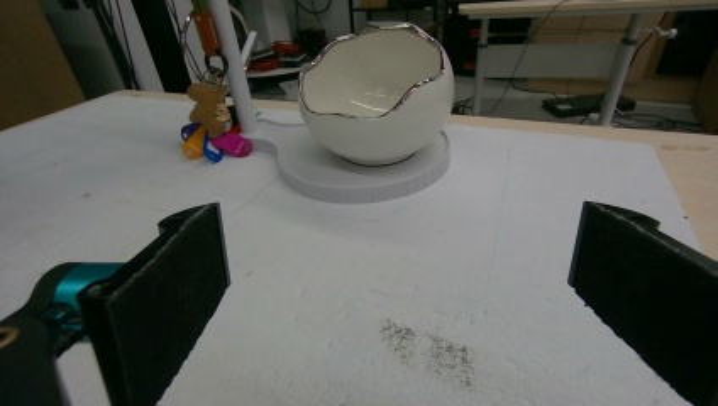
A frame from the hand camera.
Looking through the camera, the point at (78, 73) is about 191.0 cm away.
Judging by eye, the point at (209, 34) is 35.0 cm from the camera.
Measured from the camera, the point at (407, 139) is 28.9 cm away.
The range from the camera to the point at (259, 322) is 21.1 cm.
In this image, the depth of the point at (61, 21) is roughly 179.4 cm.
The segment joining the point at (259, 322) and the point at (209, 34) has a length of 28.2 cm.
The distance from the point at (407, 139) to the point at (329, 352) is 16.9 cm.
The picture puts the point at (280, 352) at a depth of 19.4 cm.
